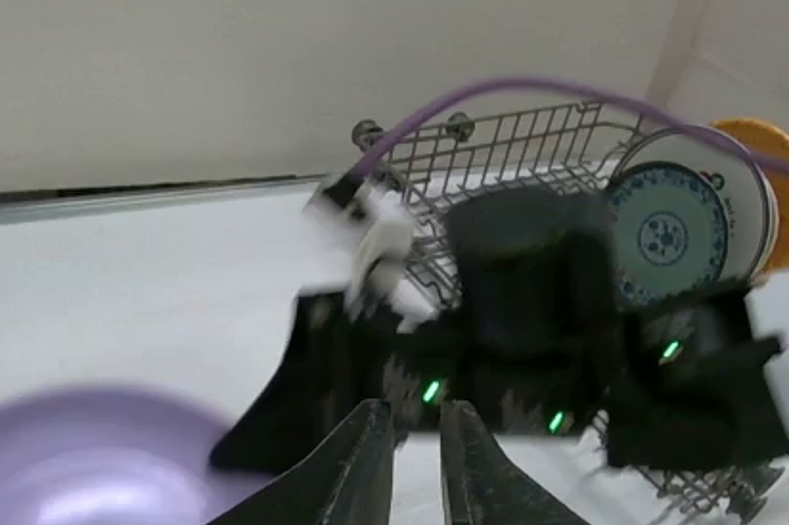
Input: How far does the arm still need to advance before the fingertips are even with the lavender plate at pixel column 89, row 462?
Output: 11.1 centimeters
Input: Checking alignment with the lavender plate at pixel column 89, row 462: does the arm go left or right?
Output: Left
